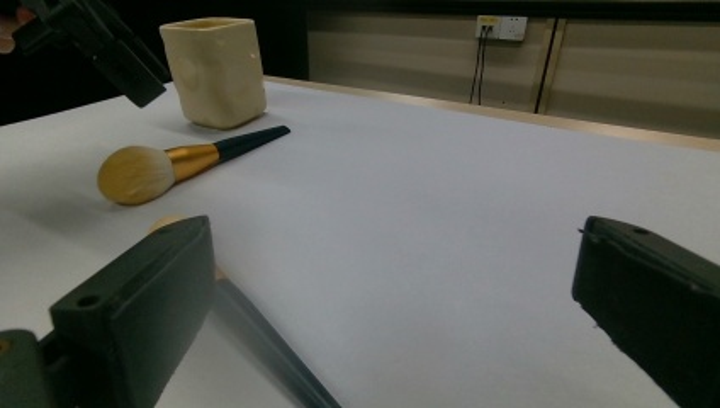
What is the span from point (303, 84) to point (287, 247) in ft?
1.552

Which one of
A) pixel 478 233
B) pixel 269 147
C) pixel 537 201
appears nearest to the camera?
pixel 478 233

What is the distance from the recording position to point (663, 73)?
120.0 cm

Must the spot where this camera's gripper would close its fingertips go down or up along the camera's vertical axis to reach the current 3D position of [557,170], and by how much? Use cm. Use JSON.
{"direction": "up", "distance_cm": 3.5}

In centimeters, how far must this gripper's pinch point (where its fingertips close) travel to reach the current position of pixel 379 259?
12.2

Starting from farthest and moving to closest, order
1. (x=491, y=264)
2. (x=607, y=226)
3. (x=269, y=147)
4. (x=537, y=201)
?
(x=269, y=147)
(x=537, y=201)
(x=491, y=264)
(x=607, y=226)

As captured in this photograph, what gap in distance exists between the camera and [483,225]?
0.258 metres

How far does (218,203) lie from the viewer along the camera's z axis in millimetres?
294

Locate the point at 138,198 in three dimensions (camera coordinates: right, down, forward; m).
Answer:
(-0.174, -0.004, 0.289)

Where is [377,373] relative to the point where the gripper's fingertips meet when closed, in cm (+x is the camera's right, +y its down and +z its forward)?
(0.0, 7.0, 5.4)

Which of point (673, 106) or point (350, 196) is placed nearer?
point (350, 196)

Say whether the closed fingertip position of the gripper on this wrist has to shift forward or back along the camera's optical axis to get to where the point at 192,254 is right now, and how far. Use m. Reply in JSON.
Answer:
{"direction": "back", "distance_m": 0.035}

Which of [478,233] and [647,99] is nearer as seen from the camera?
[478,233]

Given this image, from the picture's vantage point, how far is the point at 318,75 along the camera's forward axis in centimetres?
176.0

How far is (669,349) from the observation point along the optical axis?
0.213 feet

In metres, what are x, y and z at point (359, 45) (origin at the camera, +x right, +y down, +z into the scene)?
(0.000, -0.687, 1.598)

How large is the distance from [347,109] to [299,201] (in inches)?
8.67

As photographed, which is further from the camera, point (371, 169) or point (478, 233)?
point (371, 169)

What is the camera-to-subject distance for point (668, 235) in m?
0.241

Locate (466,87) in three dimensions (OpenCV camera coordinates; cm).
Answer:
(43.4, -47.1, 149.6)

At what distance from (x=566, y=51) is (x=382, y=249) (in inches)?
54.89

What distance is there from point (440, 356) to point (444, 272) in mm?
57

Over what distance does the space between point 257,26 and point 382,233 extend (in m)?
1.170

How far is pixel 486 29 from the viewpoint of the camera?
134.4 centimetres

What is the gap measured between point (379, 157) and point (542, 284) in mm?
192

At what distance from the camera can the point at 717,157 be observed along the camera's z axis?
33.2cm

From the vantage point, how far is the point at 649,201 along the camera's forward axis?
0.902 feet
